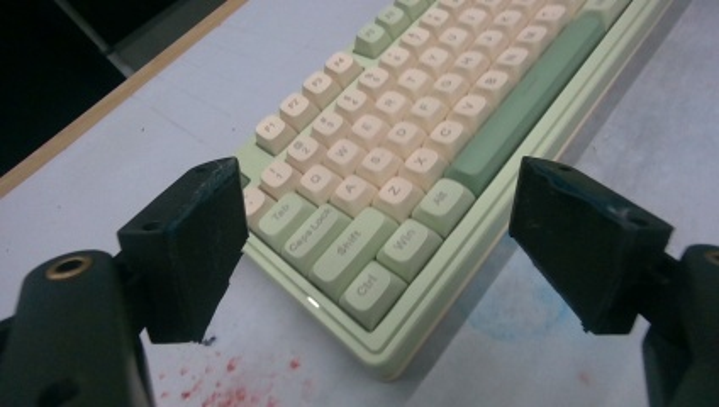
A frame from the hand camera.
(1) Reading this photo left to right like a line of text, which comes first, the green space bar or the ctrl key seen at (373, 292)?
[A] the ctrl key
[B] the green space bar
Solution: [A]
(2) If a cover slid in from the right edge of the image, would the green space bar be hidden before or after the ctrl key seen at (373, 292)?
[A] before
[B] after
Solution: [A]
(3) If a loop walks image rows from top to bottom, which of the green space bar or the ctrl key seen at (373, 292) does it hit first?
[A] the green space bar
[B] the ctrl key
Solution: [A]
